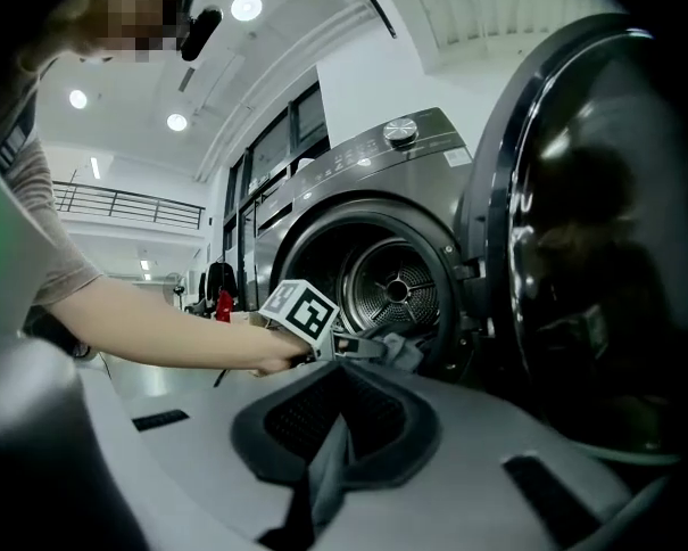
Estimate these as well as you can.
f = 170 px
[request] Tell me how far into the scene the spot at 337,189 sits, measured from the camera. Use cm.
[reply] 33 centimeters.
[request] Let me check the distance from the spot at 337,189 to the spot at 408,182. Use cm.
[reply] 14 centimeters.
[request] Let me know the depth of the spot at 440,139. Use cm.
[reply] 24 centimeters.
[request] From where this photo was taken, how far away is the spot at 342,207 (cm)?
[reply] 35 centimeters.
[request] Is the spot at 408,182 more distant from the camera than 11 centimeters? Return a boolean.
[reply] True
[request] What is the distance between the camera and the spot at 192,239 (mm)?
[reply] 3823 millimeters.
